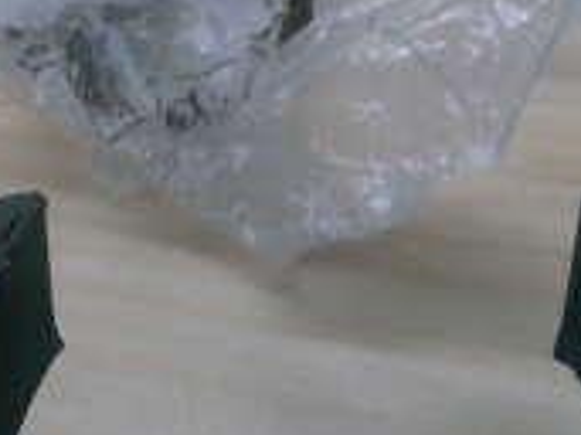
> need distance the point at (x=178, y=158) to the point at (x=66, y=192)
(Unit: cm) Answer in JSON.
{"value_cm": 4.2}
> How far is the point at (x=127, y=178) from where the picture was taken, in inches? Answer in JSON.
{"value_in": 5.8}
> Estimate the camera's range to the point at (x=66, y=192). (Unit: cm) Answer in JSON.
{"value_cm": 16.4}
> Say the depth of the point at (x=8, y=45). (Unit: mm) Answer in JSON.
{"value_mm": 138}
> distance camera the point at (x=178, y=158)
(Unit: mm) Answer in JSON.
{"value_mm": 135}
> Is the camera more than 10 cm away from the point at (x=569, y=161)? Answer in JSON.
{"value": true}
